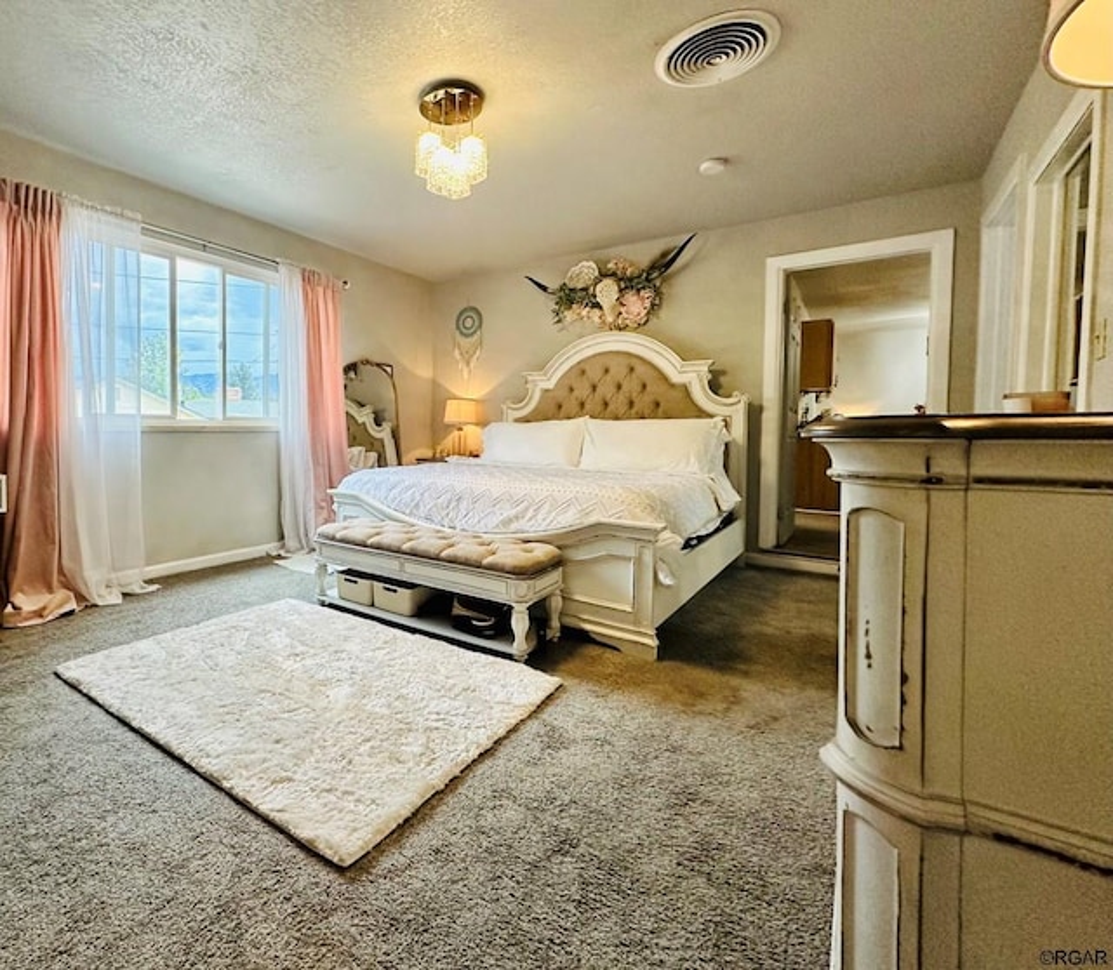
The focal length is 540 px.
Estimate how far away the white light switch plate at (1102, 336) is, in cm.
154.8
